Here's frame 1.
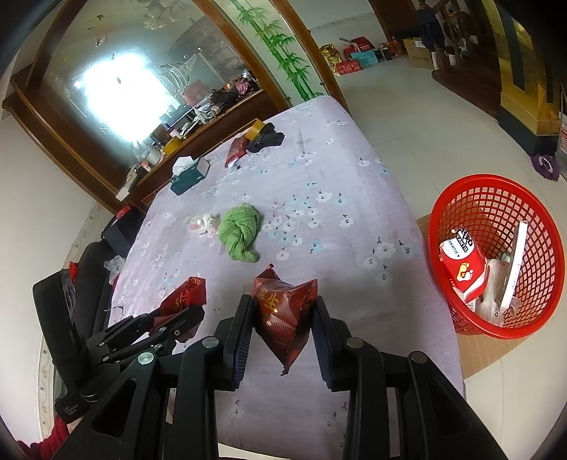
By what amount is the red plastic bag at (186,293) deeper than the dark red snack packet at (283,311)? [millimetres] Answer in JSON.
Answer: {"result_mm": 99}
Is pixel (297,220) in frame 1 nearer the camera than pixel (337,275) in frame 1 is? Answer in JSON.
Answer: {"result": false}
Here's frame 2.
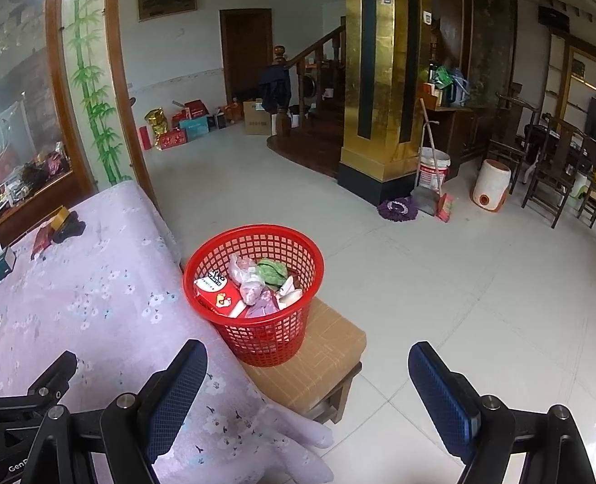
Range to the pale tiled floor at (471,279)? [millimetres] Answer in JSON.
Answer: {"result_mm": 1394}
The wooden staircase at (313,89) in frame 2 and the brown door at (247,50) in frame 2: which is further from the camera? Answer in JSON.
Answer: {"result": "brown door"}
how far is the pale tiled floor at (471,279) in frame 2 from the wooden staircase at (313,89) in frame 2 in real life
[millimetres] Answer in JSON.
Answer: {"result_mm": 2880}
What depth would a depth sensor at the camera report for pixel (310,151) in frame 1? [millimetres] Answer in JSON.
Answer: {"result_mm": 448}
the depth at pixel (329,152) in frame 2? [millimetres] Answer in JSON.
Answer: {"result_mm": 2566}
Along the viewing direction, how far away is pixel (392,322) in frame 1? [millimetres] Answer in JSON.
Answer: {"result_mm": 194}
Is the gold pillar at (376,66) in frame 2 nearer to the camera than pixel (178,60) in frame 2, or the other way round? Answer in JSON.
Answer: {"result": "gold pillar at (376,66) in frame 2"}
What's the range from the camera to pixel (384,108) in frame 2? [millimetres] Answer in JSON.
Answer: {"result_mm": 1617}
